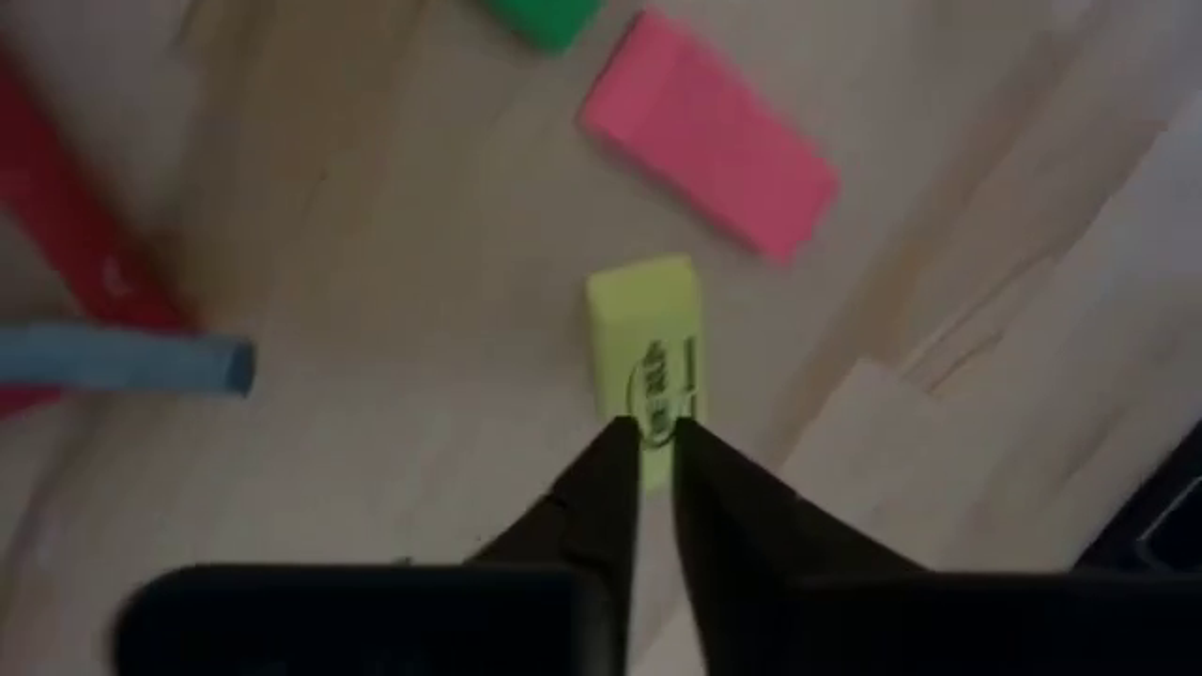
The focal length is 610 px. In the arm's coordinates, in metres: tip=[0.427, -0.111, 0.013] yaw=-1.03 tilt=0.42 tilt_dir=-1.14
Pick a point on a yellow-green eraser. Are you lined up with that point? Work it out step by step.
Yellow-green eraser: pixel (645, 348)
Where the gripper would land: (621, 408)
Gap right in the picture ≈ 0.005 m
Gap up in the picture ≈ 0.014 m
Picture right, in the arm's axes = (cos(yaw), sin(yaw)) = (cos(-1.03), sin(-1.03)) = (0.515, -0.857)
Picture up, in the arm's axes = (-sin(yaw), cos(yaw)) = (0.857, 0.515)
Move = gap right * picture right + gap up * picture up = 0.005 * (0.515, -0.857) + 0.014 * (0.857, 0.515) = (0.015, 0.003) m
New position = tip + move = (0.427, -0.111) + (0.015, 0.003) = (0.442, -0.108) m
Distance to move = sqrt(0.015^2 + 0.003^2) = 0.015 m
Lined up (within 0.02 m)? 0.015 < 0.02, so yes
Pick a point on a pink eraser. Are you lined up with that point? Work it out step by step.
Pink eraser: pixel (710, 160)
Where the gripper would land: (621, 408)
Gap right in the picture ≈ 0.014 m
Gap up in the picture ≈ 0.049 m
Picture right, in the arm's axes = (cos(yaw), sin(yaw)) = (cos(-1.03), sin(-1.03)) = (0.515, -0.857)
Picture up, in the arm's axes = (-sin(yaw), cos(yaw)) = (0.857, 0.515)
Move = gap right * picture right + gap up * picture up = 0.014 * (0.515, -0.857) + 0.049 * (0.857, 0.515) = (0.049, 0.013) m
New position = tip + move = (0.427, -0.111) + (0.049, 0.013) = (0.476, -0.098) m
Distance to move = sqrt(0.049^2 + 0.013^2) = 0.051 m
Lined up (within 0.02 m)? 0.051 >= 0.02, so no
